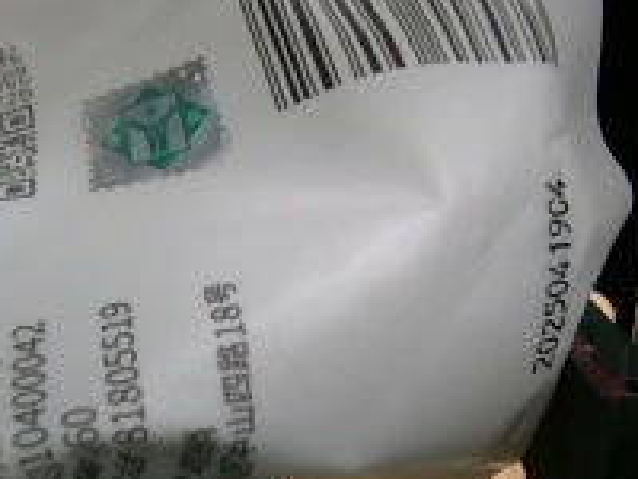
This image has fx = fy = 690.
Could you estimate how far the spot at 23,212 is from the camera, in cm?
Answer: 6.6 centimeters.
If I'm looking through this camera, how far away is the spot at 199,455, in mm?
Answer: 60 millimeters.
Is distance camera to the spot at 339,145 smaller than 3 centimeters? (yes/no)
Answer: No.
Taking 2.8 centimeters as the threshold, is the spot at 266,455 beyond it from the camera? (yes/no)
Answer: Yes.
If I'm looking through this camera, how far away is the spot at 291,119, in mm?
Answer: 67 millimeters.
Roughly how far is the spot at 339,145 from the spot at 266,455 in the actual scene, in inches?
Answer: 1.2 inches.
